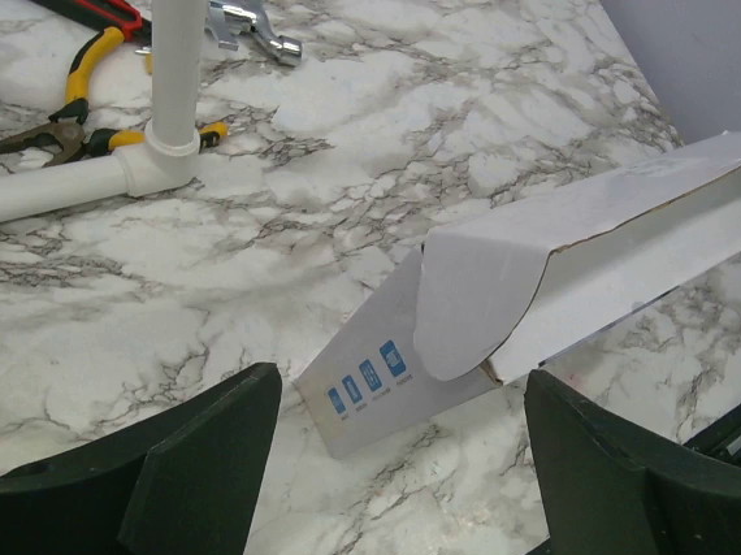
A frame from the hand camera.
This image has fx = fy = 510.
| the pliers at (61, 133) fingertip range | 33.7 cm. |
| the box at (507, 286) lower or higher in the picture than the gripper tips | Higher. |
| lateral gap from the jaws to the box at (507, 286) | Right 3.5 cm. |
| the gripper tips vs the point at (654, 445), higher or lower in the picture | Higher. |
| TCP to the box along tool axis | 3.5 cm. |
